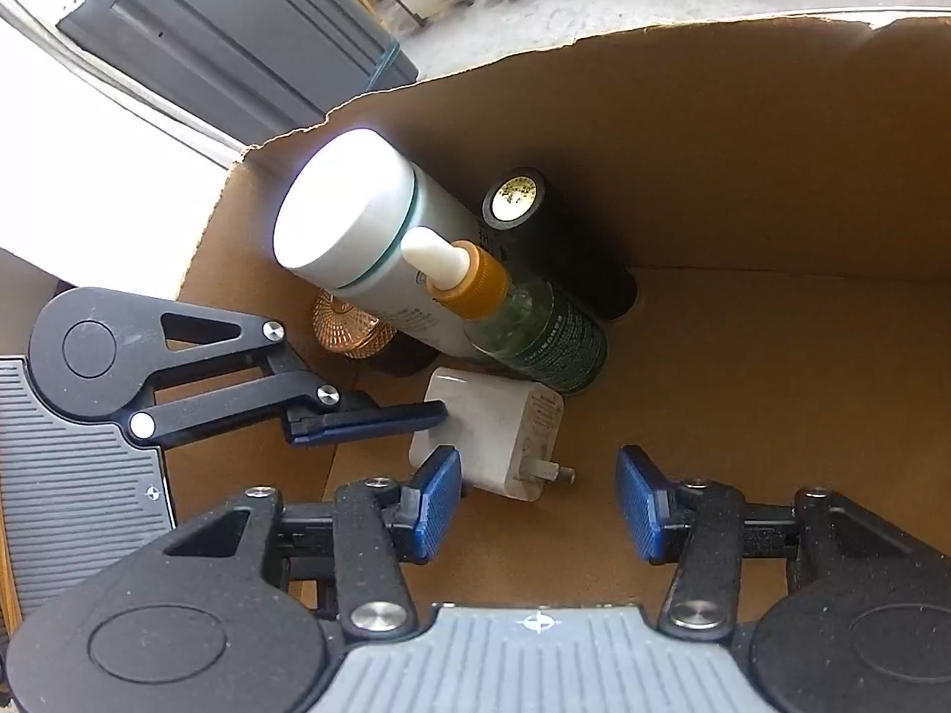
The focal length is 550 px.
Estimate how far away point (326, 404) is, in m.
0.17
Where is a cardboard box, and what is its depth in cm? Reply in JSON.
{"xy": [849, 207], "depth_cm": 13.3}
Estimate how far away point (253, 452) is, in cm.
22.3
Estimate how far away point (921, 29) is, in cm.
7.4
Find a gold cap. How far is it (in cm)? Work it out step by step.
Pixel: (480, 293)
Edges: (451, 310), (490, 254)
Size in pixels = sqrt((490 - 451)^2 + (310 - 254)^2) = 68 px
Real size ≈ 1.9 cm
Depth = focal length * real size / size in pixels = 550 * 1.9 / 68 = 15.4 cm
